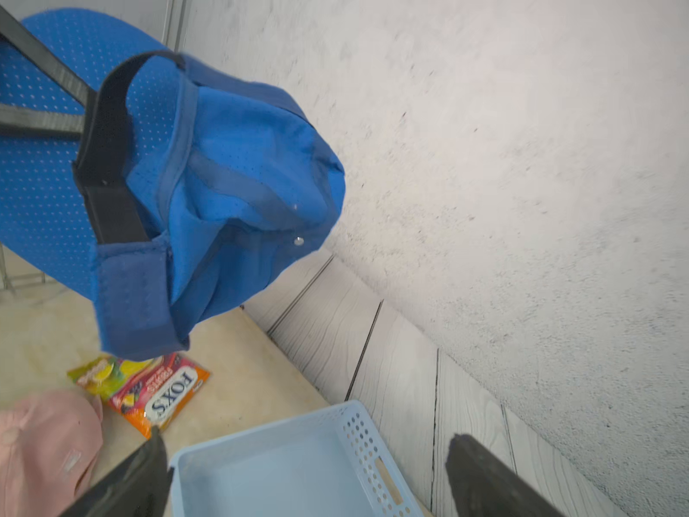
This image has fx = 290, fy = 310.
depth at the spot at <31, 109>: 14 cm
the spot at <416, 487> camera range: 52 cm
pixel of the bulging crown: <226, 179>
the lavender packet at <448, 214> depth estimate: No lavender packet in view
